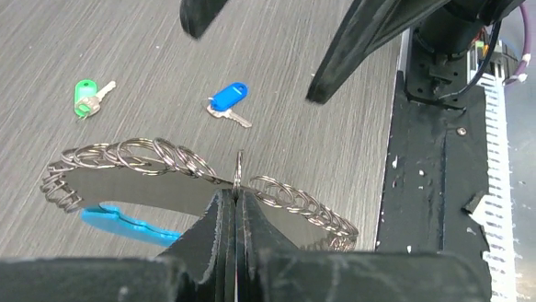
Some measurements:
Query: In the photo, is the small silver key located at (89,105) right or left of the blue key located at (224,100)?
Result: left
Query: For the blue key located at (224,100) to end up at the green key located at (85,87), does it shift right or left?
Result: left
